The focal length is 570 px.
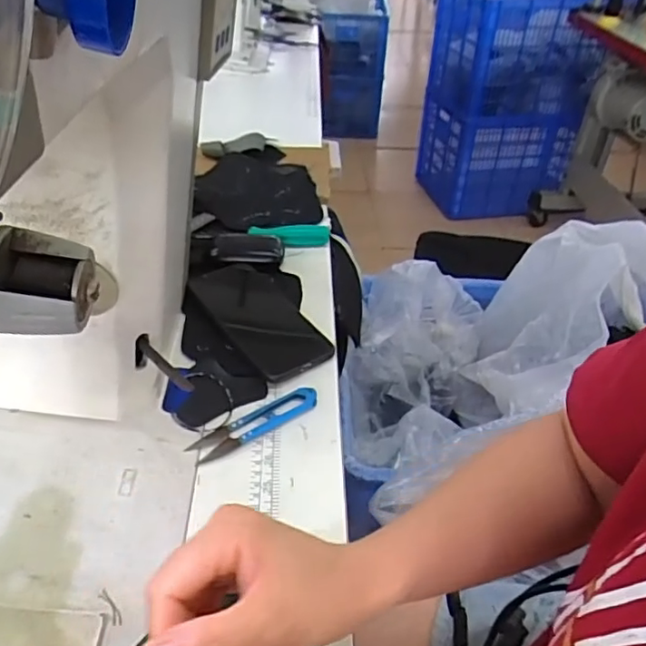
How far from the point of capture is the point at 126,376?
0.450 m

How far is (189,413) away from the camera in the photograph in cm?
49.0

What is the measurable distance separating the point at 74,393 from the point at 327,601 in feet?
0.919

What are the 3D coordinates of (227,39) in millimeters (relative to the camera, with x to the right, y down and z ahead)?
(-81, -241, 488)

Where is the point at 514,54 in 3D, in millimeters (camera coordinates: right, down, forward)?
(780, -1089, 2335)

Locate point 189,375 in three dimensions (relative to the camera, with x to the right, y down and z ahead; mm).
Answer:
(-123, 48, 527)

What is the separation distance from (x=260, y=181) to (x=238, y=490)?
50.0 cm

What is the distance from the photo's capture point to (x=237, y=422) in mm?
485

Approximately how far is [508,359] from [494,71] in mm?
1959

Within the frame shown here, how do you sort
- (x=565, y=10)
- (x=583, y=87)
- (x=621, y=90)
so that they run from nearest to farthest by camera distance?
(x=621, y=90) < (x=565, y=10) < (x=583, y=87)

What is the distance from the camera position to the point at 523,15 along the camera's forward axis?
2274mm

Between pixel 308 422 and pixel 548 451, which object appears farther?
pixel 308 422

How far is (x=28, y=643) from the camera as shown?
0.330 m

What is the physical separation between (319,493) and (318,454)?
0.036m

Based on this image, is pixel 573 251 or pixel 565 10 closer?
pixel 573 251

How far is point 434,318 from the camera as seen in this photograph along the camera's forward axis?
0.968m

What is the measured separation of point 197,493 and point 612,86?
80.42 inches

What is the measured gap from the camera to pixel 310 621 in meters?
0.255

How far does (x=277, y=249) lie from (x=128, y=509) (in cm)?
35.4

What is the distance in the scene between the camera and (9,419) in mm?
456

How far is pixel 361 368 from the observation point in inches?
34.62

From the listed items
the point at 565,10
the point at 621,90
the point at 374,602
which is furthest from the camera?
the point at 565,10
